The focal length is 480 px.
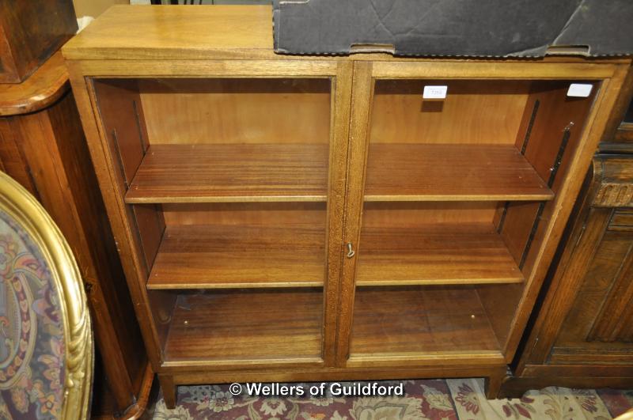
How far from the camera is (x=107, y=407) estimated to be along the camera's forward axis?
131cm

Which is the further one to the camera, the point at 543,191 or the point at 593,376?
the point at 593,376

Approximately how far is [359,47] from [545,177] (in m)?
0.59

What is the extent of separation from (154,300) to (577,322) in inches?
44.4

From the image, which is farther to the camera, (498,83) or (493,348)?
(493,348)

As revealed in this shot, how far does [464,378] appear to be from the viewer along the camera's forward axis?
154cm

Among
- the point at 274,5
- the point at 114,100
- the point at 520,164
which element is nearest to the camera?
the point at 274,5

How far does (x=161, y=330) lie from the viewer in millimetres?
1350

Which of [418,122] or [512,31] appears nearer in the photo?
[512,31]

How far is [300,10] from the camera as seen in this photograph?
767mm

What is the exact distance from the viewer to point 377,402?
1.46m

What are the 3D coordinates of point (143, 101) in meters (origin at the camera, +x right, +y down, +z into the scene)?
(-0.42, -0.26, 1.16)

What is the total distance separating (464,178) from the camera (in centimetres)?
116

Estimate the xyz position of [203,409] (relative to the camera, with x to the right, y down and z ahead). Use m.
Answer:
(-0.34, 0.60, 1.44)

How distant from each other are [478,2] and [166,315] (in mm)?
1139

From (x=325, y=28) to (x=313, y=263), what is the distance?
0.65 m

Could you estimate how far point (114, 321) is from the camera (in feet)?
3.92

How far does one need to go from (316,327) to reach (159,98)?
0.77 meters

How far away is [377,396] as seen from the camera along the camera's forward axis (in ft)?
4.85

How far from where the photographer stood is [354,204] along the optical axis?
3.45 feet

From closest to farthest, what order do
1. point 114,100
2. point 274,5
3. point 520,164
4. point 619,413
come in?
point 274,5, point 114,100, point 520,164, point 619,413

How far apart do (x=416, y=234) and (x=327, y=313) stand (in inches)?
13.8

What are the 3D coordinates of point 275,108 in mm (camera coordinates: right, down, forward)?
(-98, -244, 1166)
